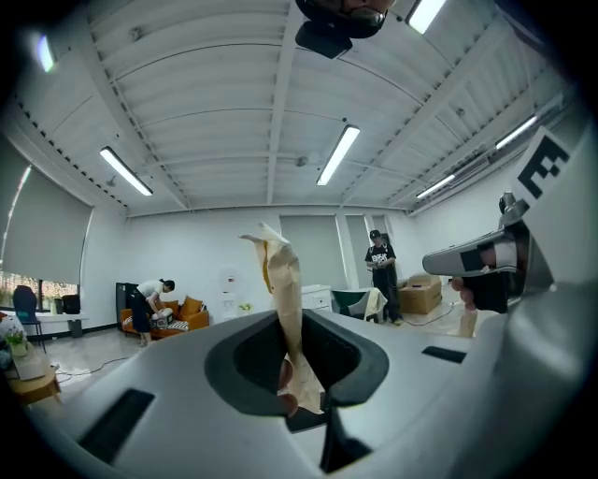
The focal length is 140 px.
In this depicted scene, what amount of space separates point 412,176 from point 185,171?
480.3 cm

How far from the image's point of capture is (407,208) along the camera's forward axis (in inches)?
161.30

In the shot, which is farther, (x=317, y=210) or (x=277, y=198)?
(x=317, y=210)

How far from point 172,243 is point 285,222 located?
8.696 feet

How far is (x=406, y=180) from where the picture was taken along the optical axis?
9.348ft

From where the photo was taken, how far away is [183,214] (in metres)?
2.725

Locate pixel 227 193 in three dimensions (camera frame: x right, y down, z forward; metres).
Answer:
(-1.473, -1.005, 2.767)

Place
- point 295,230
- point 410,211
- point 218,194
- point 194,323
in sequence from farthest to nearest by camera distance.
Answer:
point 410,211 → point 295,230 → point 218,194 → point 194,323

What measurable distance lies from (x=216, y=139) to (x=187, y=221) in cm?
204.1

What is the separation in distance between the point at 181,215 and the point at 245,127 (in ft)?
8.222

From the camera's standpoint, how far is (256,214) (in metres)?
3.148

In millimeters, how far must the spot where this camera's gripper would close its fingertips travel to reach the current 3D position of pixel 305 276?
3153

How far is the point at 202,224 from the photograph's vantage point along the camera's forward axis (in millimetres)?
2784

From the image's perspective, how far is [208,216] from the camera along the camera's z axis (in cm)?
286.5

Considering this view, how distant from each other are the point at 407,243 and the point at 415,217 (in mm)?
1190

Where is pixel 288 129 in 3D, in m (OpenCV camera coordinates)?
(-0.106, -1.466, 1.587)

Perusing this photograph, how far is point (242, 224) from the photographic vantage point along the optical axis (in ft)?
9.876

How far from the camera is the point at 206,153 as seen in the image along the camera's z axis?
1.697 metres

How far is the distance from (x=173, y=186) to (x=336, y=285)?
4113mm

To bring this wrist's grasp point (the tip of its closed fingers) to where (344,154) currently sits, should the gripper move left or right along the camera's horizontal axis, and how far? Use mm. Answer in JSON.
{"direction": "right", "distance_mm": 654}

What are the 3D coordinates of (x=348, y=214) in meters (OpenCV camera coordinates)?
(1.496, -0.718, 3.821)

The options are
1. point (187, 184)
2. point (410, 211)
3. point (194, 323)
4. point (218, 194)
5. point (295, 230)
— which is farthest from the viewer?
point (410, 211)

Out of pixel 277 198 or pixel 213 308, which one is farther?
pixel 277 198

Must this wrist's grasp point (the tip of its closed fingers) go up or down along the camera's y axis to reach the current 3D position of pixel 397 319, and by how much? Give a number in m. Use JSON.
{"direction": "down", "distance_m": 1.334}

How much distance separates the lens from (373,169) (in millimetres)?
2348

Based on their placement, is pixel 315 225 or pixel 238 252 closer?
pixel 238 252

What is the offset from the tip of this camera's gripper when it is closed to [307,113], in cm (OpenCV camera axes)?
(13.5, -160.3, 127.2)
